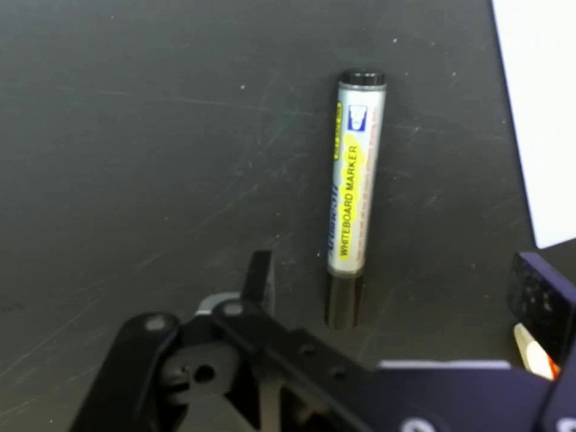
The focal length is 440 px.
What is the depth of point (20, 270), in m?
0.222
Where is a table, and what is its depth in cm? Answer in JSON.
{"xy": [105, 150], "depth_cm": 19.6}
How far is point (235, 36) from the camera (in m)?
0.177
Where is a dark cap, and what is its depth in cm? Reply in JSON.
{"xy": [344, 302], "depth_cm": 22.3}
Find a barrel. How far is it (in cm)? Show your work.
Position in the image: (358, 176)
Endpoints: (346, 277), (363, 73)
Size in the image = √((363 - 346)² + (277 - 73)²) = 205 px
Physical size ≈ 9.5 cm
Distance from the camera = focal length × physical size / size in the image = 440 × 9.5 / 205 = 20.4 cm
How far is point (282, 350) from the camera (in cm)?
9.1
